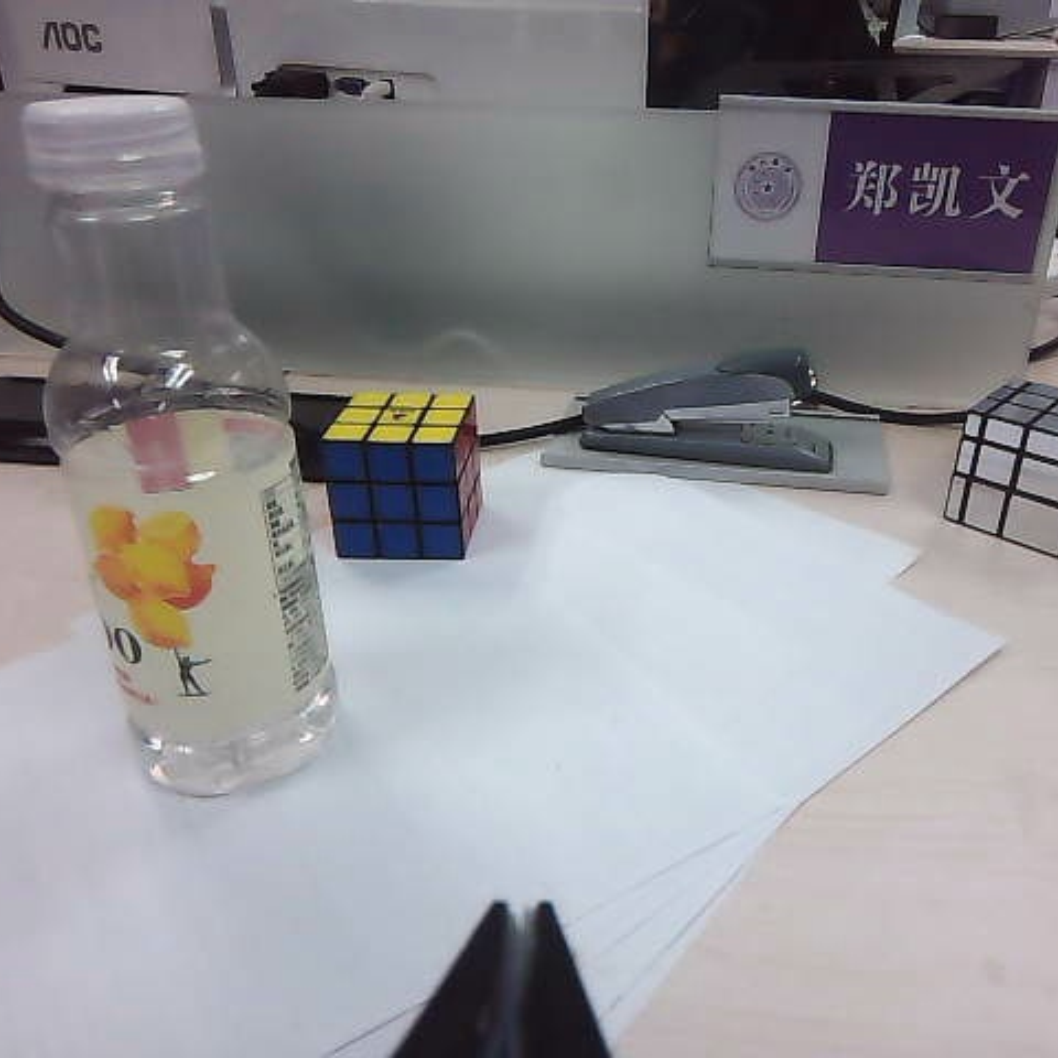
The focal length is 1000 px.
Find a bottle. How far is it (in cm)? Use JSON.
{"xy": [184, 472], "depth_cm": 26.7}
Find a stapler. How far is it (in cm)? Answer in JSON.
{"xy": [710, 417], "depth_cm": 52.6}
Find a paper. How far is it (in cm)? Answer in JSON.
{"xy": [536, 730], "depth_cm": 34.5}
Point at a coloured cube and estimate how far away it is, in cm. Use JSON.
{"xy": [404, 468], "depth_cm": 42.4}
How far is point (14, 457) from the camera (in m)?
0.53
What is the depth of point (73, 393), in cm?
25.7
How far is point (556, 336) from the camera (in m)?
0.62
